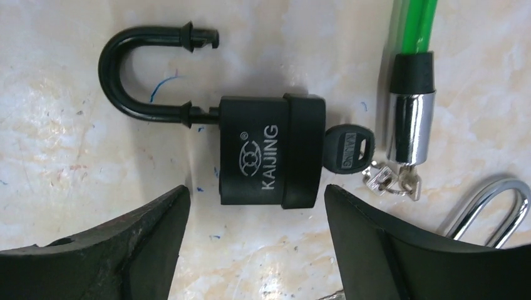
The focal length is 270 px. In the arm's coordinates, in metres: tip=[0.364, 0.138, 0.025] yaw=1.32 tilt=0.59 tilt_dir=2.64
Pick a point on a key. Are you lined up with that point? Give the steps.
Key: at (350, 150)
Where the gripper would land: (258, 189)
Offset right in the image: about 0.044 m
Offset up in the image: about 0.025 m
Image right, in the arm's axes = (cos(yaw), sin(yaw)) = (cos(1.32), sin(1.32)) = (0.248, 0.969)
Image up, in the arm's axes = (-sin(yaw), cos(yaw)) = (-0.969, 0.248)
Move = offset right * image right + offset up * image up = 0.044 * (0.248, 0.969) + 0.025 * (-0.969, 0.248) = (-0.013, 0.049) m
New position = tip + move = (0.364, 0.138) + (-0.013, 0.049) = (0.351, 0.187) m
Distance to move = sqrt((-0.013)^2 + 0.049^2) = 0.051 m
Lined up (within 0.02 m)? 0.051 >= 0.02, so no
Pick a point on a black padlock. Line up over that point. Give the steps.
Black padlock: at (269, 150)
Where the gripper would land: (258, 189)
Offset right in the image: about 0.002 m
Offset up in the image: about 0.028 m
Image right, in the arm's axes = (cos(yaw), sin(yaw)) = (cos(1.32), sin(1.32)) = (0.248, 0.969)
Image up, in the arm's axes = (-sin(yaw), cos(yaw)) = (-0.969, 0.248)
Move = offset right * image right + offset up * image up = 0.002 * (0.248, 0.969) + 0.028 * (-0.969, 0.248) = (-0.027, 0.009) m
New position = tip + move = (0.364, 0.138) + (-0.027, 0.009) = (0.337, 0.147) m
Distance to move = sqrt((-0.027)^2 + 0.009^2) = 0.028 m
Already lined up (within 0.02 m)? 0.028 >= 0.02, so no
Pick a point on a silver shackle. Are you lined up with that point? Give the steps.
Silver shackle: at (494, 209)
Where the gripper would land: (258, 189)
Offset right in the image: about 0.181 m
Offset up in the image: about -0.036 m
Image right, in the arm's axes = (cos(yaw), sin(yaw)) = (cos(1.32), sin(1.32)) = (0.248, 0.969)
Image up, in the arm's axes = (-sin(yaw), cos(yaw)) = (-0.969, 0.248)
Move = offset right * image right + offset up * image up = 0.181 * (0.248, 0.969) + (-0.036) * (-0.969, 0.248) = (0.080, 0.166) m
New position = tip + move = (0.364, 0.138) + (0.080, 0.166) = (0.444, 0.304) m
Distance to move = sqrt(0.080^2 + 0.166^2) = 0.184 m
Lined up (within 0.02 m)? 0.184 >= 0.02, so no
